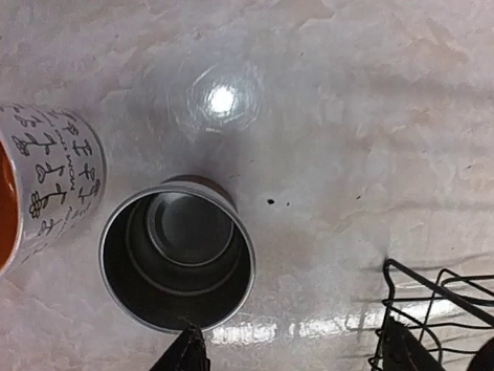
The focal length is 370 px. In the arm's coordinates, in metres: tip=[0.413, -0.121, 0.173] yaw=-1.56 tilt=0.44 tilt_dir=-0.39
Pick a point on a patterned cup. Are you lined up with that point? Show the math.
Patterned cup: at (29, 162)
Where the gripper would land: (249, 220)
Offset right in the image ≈ -0.102 m
Offset up in the image ≈ 0.049 m
Image right, in the arm's axes = (cos(yaw), sin(yaw)) = (cos(-1.56), sin(-1.56)) = (0.011, -1.000)
Image up, in the arm's axes = (-sin(yaw), cos(yaw)) = (1.000, 0.011)
Move = offset right × image right + offset up × image up = -0.102 × (0.011, -1.000) + 0.049 × (1.000, 0.011) = (0.048, 0.103) m
Target = tip + move = (0.413, -0.121) + (0.048, 0.103) = (0.461, -0.018) m
Distance to move = √(0.048² + 0.103²) = 0.114 m
Lined up (within 0.02 m)? 0.114 ≥ 0.02, so no
